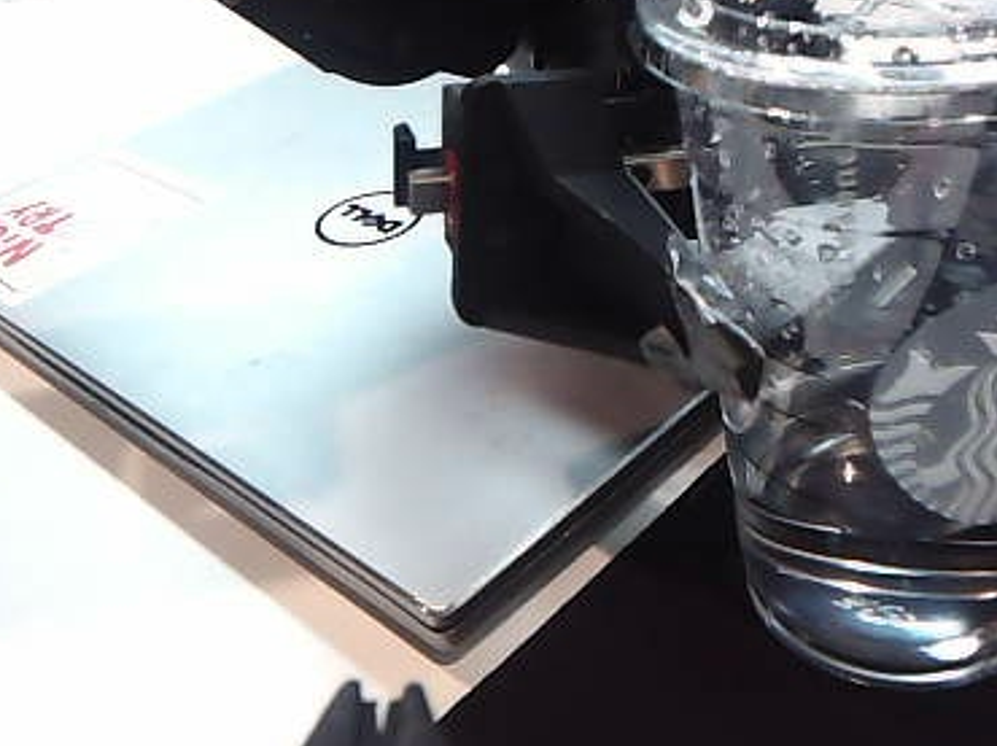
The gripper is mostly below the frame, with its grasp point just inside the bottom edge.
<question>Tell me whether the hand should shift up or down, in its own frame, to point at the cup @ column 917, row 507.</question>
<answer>down</answer>
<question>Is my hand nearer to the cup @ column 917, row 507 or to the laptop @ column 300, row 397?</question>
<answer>cup</answer>
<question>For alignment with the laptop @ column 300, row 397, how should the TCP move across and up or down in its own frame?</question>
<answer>0.054 m left, 0.141 m down</answer>
